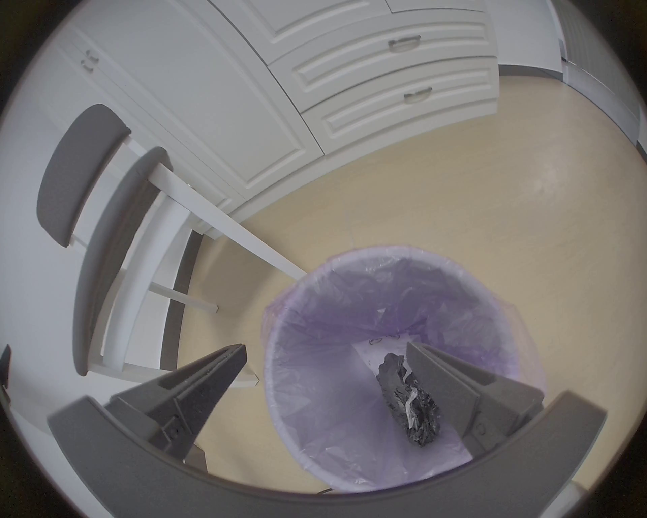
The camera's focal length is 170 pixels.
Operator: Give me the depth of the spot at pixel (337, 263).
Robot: about 17.8 cm
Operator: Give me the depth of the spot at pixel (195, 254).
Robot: about 99.9 cm
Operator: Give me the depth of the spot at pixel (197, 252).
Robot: about 101.3 cm
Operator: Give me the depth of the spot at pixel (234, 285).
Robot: about 65.8 cm
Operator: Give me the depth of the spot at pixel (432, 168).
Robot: about 45.7 cm
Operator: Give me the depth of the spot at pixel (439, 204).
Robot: about 40.2 cm
